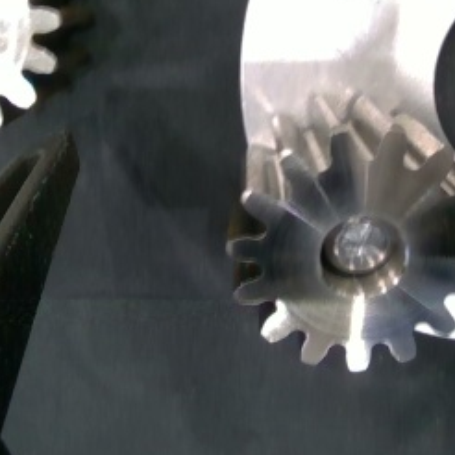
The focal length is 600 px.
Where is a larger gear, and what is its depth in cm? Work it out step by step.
Position in the image: (363, 200)
Edges: (341, 345), (388, 117)
Size in pixels = √((388 − 341)² + (345 − 117)²) = 233 px
Actual size ≈ 4.5 cm
Distance from the camera = focal length × actual size / size in pixels = 600 × 4.5 / 233 = 11.6 cm
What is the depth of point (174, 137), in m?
0.141
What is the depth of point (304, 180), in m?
0.109
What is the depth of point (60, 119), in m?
0.138
